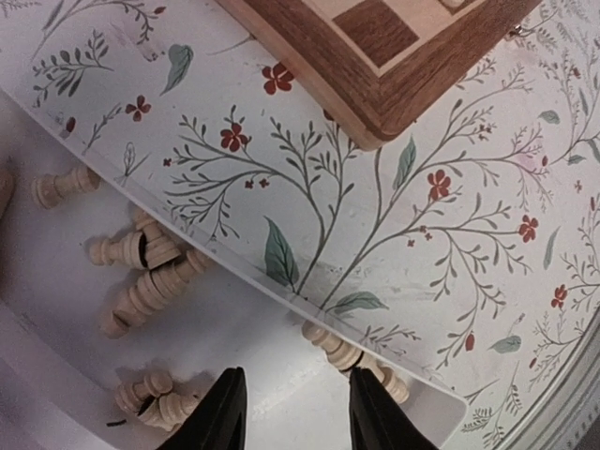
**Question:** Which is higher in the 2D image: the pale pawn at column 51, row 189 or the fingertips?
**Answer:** The pale pawn at column 51, row 189

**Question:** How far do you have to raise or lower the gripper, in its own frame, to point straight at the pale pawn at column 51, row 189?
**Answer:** 4.9 centimetres up

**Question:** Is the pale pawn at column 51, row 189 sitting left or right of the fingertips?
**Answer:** Left

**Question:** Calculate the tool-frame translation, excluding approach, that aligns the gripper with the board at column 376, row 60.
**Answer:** 3.3 centimetres to the right; 9.6 centimetres up

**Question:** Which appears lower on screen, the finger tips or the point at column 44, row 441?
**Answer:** The point at column 44, row 441

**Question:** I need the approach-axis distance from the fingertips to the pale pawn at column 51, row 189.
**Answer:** 5.0 centimetres

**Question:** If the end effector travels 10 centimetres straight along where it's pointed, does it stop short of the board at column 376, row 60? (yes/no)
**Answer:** No

